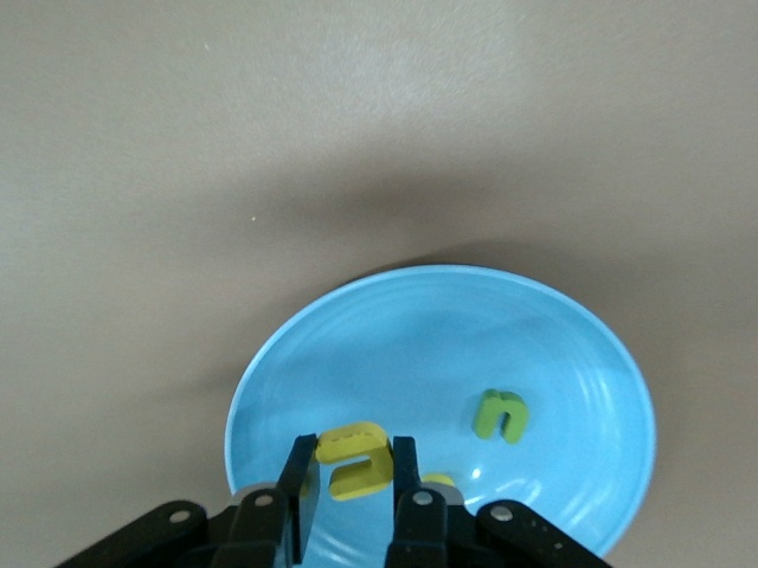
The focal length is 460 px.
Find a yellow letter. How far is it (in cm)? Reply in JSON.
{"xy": [355, 469], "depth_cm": 15.2}
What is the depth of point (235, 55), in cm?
17.6
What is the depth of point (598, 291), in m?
0.207
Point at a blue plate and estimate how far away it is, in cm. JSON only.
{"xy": [449, 343], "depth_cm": 21.0}
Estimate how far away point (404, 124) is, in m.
0.185
